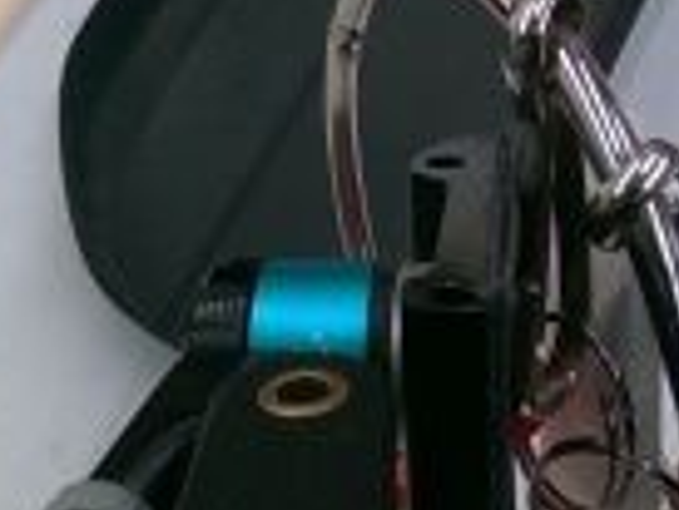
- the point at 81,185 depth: 13.3 in.
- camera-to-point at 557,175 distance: 4.3 in.
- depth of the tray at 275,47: 14.5 in.
